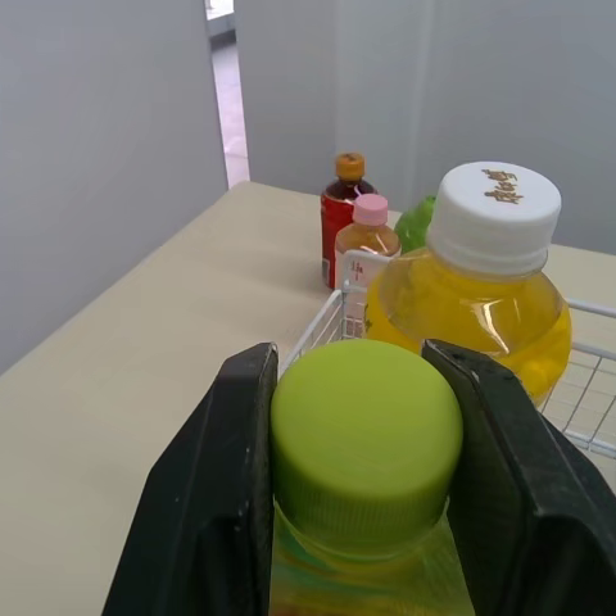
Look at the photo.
If I tell someone standing where the camera is to look left of the green cap at [366, 420] to find the white cap at [498, 230], is that correct advice?

no

If a loop walks image rows from top to bottom, which of the white cap at [498, 230] or the green cap at [366, 420] does it hit first?

the white cap

If a flash went off at the camera, which object would its light reach last, the bottle at [338, 198] or the white cap at [498, 230]?

the bottle

Between the green cap at [366, 420] and the white cap at [498, 230], which would min() with key set to pixel x return, the green cap at [366, 420] or the white cap at [498, 230]?

the green cap

